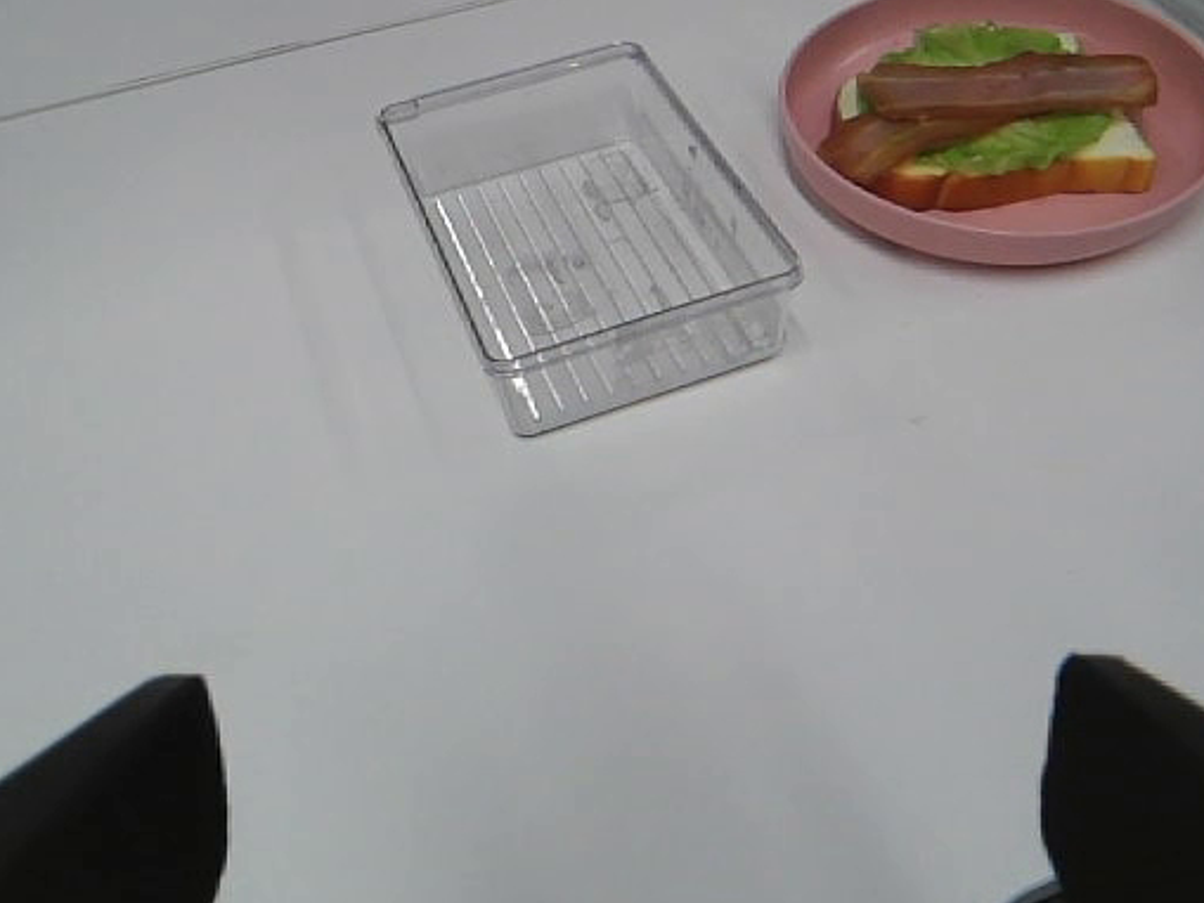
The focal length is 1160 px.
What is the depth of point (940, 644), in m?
0.405
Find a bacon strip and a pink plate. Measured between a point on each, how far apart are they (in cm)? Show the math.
Bacon strip: at (1027, 83), depth ≈ 55.2 cm
Pink plate: at (1190, 124), depth ≈ 56.2 cm
Difference in the image plane ≈ 8.3 cm
Depth difference = 56.2 - 55.2 = 1.0 cm
Total distance = sqrt(difference in the image plane^2 + depth difference^2) = sqrt(8.3^2 + 1.0^2) = 8.4 cm
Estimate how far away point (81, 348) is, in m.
0.526
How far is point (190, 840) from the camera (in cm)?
11.1
